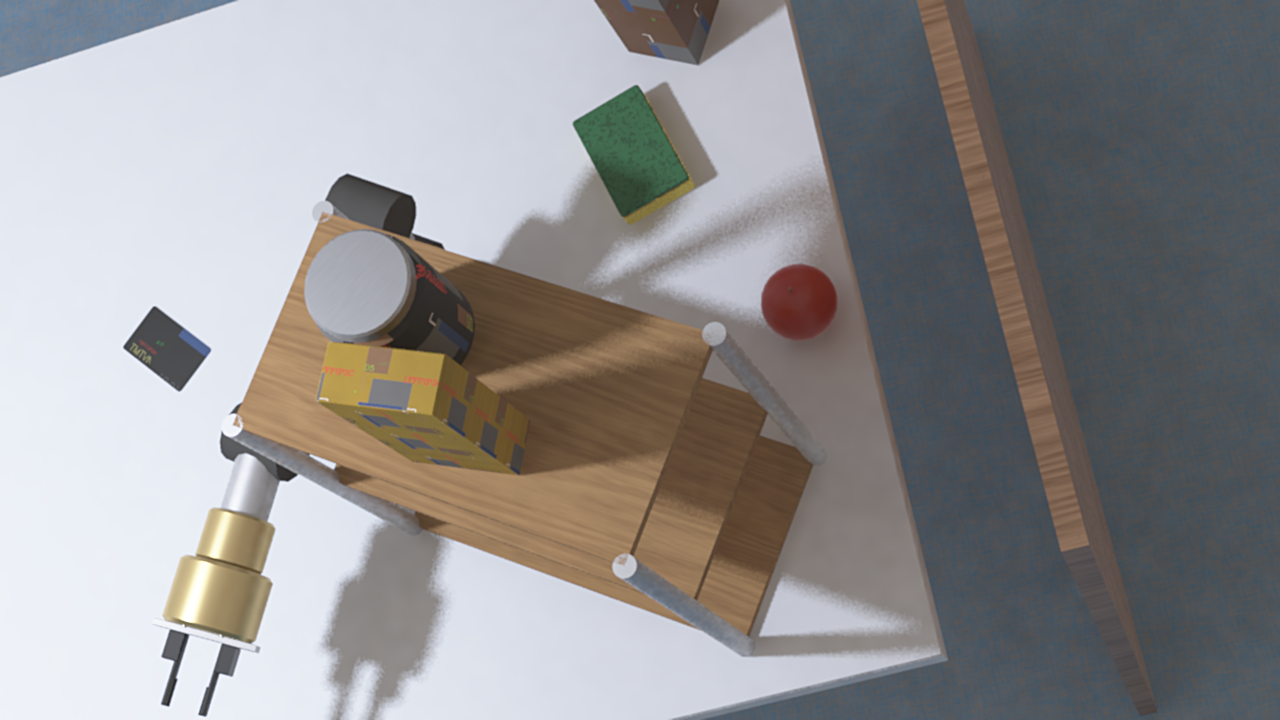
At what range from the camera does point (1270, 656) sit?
2.397m

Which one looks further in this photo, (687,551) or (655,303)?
(655,303)

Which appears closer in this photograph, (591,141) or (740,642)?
(740,642)

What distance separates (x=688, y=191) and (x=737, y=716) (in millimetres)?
745

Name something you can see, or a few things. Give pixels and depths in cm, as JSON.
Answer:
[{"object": "sponge", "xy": [633, 155], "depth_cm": 207.2}, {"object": "jar", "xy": [386, 297], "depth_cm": 154.5}]

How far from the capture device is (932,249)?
2633mm

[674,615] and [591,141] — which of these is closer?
[674,615]

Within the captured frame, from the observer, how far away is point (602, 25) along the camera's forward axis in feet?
7.065

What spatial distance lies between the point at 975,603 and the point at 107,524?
985 millimetres

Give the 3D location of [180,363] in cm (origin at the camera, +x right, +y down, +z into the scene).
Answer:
(-46.0, 0.4, 217.7)

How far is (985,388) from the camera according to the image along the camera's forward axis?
2.568 metres

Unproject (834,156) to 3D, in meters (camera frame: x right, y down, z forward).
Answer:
(0.242, -0.253, 2.702)

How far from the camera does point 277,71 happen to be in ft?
7.355

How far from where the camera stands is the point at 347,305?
155.2 cm

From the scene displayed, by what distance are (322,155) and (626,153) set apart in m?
0.333

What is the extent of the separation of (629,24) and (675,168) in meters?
0.143

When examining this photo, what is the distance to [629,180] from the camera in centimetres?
206.6

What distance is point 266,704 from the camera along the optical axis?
205.2 cm
